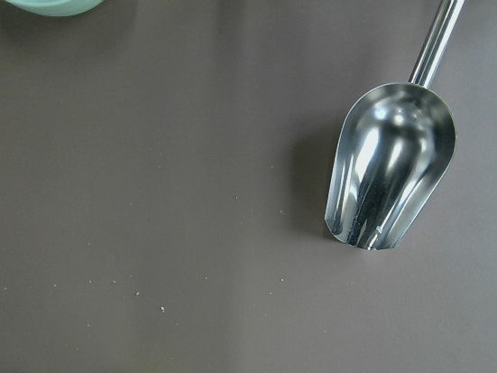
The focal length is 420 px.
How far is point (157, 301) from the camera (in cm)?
38.6
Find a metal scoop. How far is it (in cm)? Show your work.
Position in the image: (395, 144)
Edges: (354, 104), (455, 138)
Size in the image = √((455 − 354)² + (138 − 104)²) = 107 px
Real size ≈ 8.9 cm
Depth = focal length × real size / size in the image = 420 × 8.9 / 107 = 34.9 cm
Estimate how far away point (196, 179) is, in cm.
39.0
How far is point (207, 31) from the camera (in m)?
0.395
